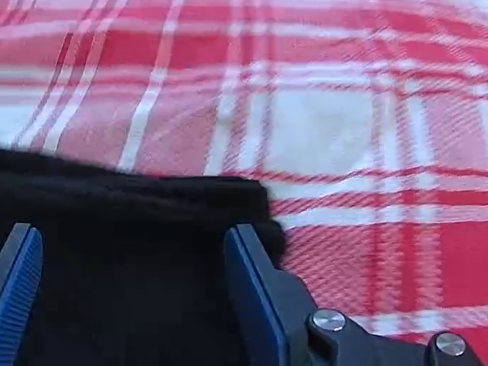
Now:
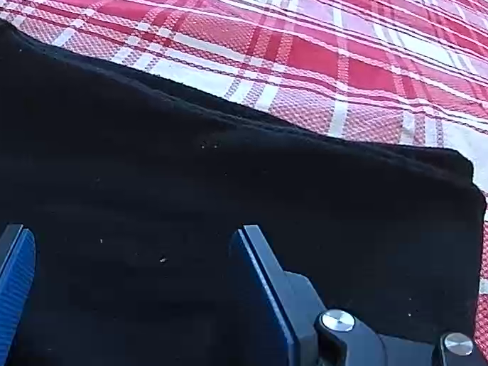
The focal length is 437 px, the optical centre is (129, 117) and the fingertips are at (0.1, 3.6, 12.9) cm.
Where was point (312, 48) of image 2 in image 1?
[130, 37]
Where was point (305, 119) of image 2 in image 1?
[95, 143]
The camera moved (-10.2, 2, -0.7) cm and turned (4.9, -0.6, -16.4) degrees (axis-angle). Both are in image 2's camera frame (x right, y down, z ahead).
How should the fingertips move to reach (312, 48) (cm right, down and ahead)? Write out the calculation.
In image 1: (130, 37)
Lens distortion: too large to triangulate
Depth ~ 25.9 cm
Right of the camera ~ 11.7 cm
Down from the camera ~ -4.4 cm
Offset = (right, down, depth) - fingertips = (11.7, -4.4, 25.9) - (0.1, 3.6, 12.9) = (11.6, -8.0, 13.0) cm
Between the fingers? no
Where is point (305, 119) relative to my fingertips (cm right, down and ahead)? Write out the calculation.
In image 1: (95, 143)
Lens distortion: noticeable, but triangulation still works here
With the camera's turn undone = (95, 143) rotated by (-4.9, 0.6, 16.4) degrees = (88, 170)
Shift in x = 88 - 305 = -217 px
Pixels from centre = 88 - 129 = -41 px
Depth = (focal length * move right - pixels from centre * move ahead) / shift = (437 * (-10.2) - (-41) * (-0.7)) / (-217) = (-4457.4 - 28.7) / (-217) = -4486.1 / (-217) = 20.7 cm
Right of the camera ~ 8.9 cm
Down from the camera ~ 0.1 cm
Offset = (right, down, depth) - fingertips = (8.9, 0.1, 20.7) - (0.1, 3.6, 12.9) = (8.8, -3.5, 7.8) cm
Between the fingers? no
